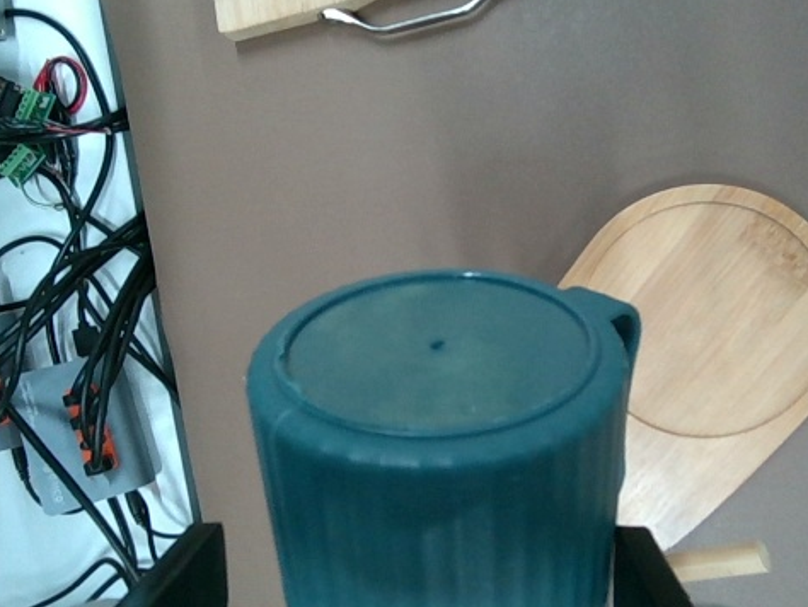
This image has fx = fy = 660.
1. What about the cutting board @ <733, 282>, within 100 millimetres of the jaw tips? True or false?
false
